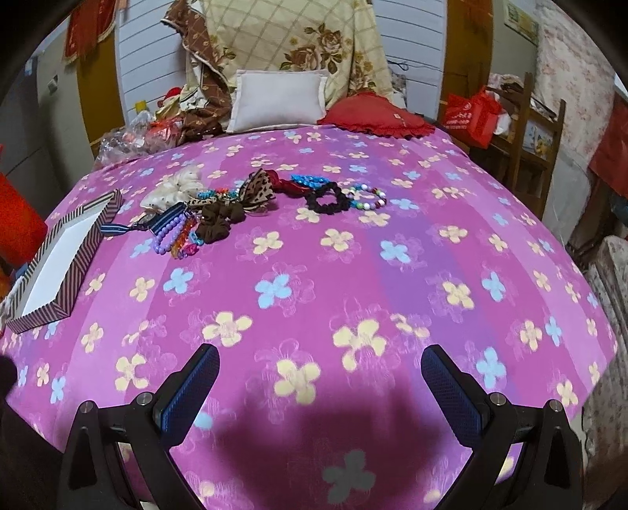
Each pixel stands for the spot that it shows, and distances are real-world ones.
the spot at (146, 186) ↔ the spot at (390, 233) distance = 0.547 m
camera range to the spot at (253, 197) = 0.324 m
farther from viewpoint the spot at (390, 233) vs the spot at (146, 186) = the spot at (146, 186)
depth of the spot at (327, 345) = 0.196 m
